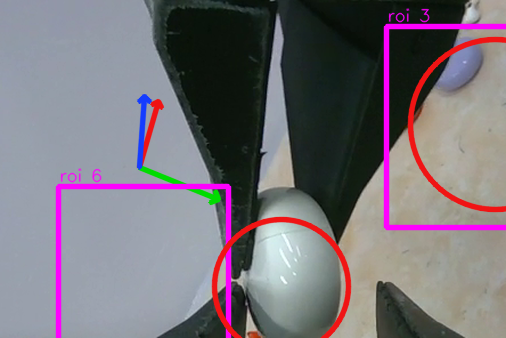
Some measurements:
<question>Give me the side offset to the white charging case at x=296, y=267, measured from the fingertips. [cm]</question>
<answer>0.4 left</answer>
